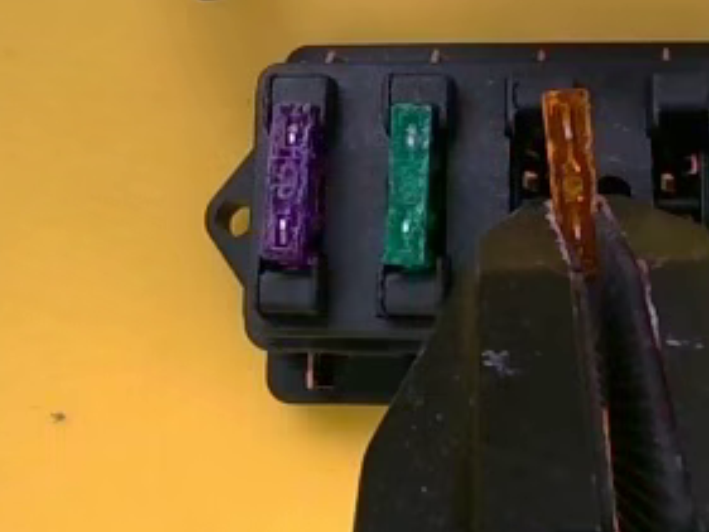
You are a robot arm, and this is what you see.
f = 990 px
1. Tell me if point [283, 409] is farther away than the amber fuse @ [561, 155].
Yes
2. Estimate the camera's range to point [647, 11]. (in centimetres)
14.3
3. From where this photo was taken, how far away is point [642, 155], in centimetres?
11.3
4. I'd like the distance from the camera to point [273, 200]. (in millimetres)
119
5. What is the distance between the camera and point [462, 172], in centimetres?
11.8
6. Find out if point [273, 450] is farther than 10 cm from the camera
Yes
